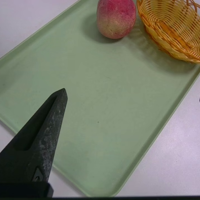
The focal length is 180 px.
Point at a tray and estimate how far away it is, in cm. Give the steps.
Position in the image: (98, 110)
Edges: (25, 40), (156, 138)
Apparent span = √((156 − 25)² + (138 − 40)²) = 164 px
Actual span ≈ 27.4 cm
Depth = focal length × actual span ÷ apparent span = 180 × 27.4 ÷ 164 = 30.1 cm
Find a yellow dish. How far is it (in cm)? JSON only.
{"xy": [182, 30], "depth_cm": 35.3}
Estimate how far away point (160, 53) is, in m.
0.35
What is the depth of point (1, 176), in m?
0.06
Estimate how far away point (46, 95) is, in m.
0.28
